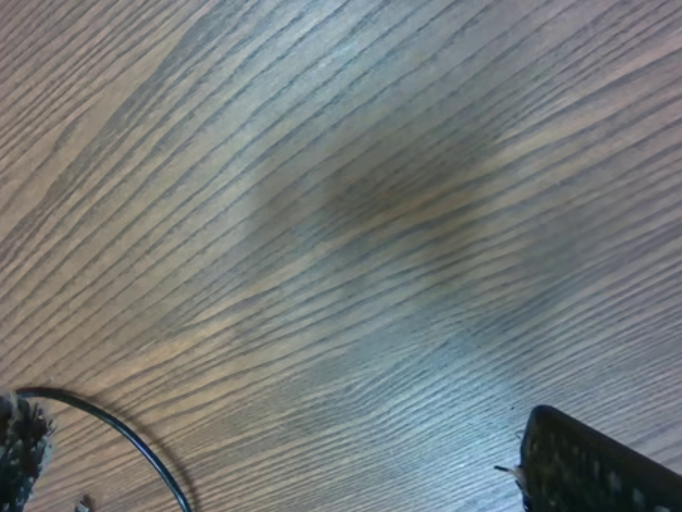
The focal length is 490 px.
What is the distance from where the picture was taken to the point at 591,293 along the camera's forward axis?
9.40 inches

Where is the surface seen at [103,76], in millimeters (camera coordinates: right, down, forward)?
(-117, -89, 227)

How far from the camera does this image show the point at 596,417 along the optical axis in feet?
0.836

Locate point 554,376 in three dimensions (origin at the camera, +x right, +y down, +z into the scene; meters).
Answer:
(0.104, 0.060, 0.251)

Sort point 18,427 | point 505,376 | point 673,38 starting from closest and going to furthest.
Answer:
point 18,427
point 673,38
point 505,376

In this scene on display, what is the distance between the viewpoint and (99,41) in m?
0.223

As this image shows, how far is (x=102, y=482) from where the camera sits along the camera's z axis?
0.290 meters

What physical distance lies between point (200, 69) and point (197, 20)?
0.022 m

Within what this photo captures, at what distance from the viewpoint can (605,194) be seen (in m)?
0.227

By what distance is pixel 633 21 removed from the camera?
0.684ft

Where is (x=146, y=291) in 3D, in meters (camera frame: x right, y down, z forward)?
(-0.106, 0.020, 0.255)

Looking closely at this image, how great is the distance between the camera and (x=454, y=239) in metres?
0.236

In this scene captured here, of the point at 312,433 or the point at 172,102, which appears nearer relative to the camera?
the point at 172,102

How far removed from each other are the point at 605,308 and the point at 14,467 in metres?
0.242

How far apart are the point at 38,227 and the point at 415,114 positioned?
207 millimetres

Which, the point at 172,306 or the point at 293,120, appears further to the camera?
the point at 172,306

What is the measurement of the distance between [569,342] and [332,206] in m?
0.132

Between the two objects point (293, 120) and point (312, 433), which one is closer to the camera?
point (293, 120)

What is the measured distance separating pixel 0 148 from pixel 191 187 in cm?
10.9

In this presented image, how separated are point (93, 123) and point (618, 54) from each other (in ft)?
0.794

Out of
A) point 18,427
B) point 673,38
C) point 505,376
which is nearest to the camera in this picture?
point 18,427

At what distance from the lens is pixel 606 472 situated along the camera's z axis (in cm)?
7.6

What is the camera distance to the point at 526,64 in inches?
8.47
